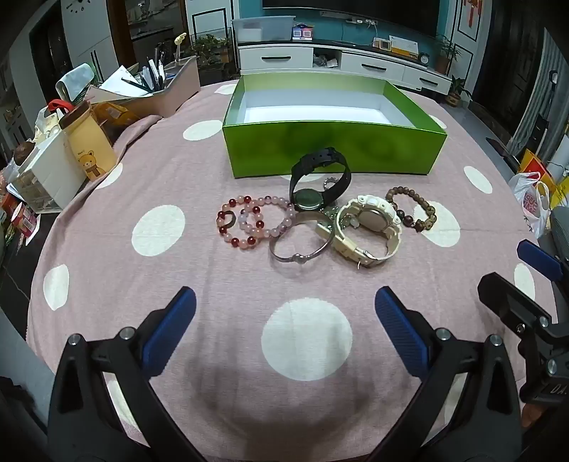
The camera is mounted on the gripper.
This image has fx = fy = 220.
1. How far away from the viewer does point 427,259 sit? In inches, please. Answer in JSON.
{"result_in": 7.5}
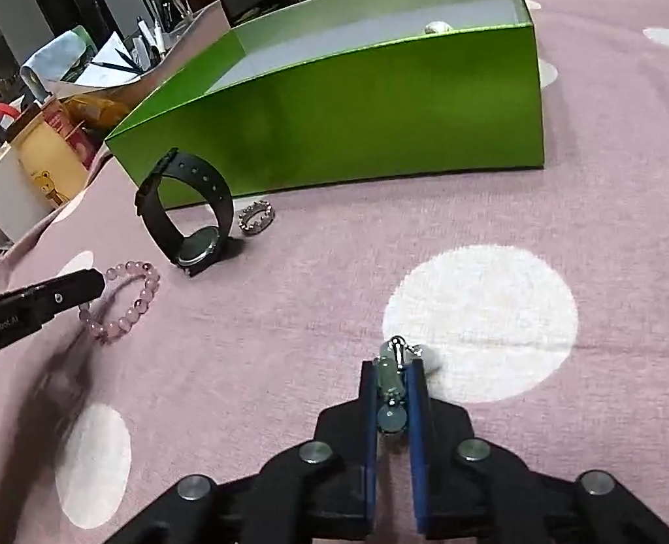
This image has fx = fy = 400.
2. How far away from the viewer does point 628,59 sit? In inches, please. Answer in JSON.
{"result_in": 8.4}
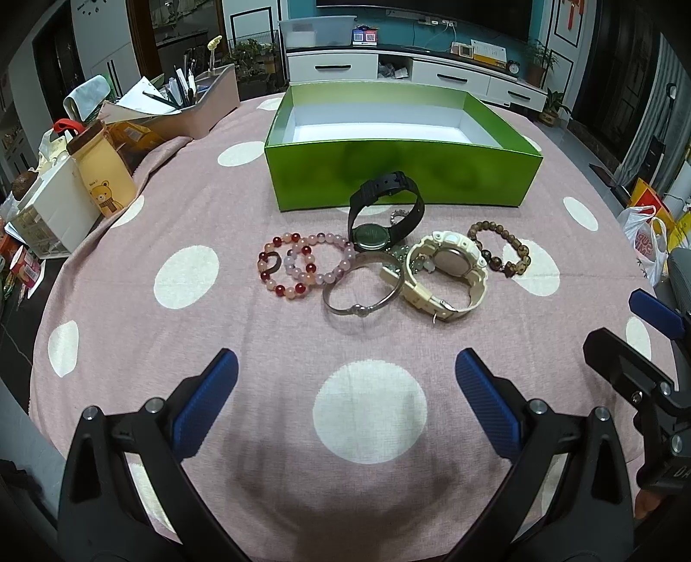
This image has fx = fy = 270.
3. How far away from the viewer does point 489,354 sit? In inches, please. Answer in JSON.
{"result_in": 6.6}
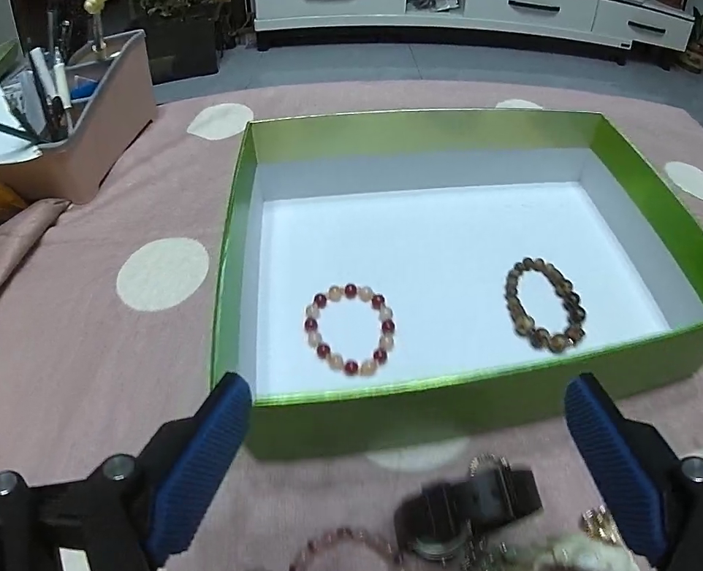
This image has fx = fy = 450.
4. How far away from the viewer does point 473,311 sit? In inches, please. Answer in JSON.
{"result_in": 10.7}
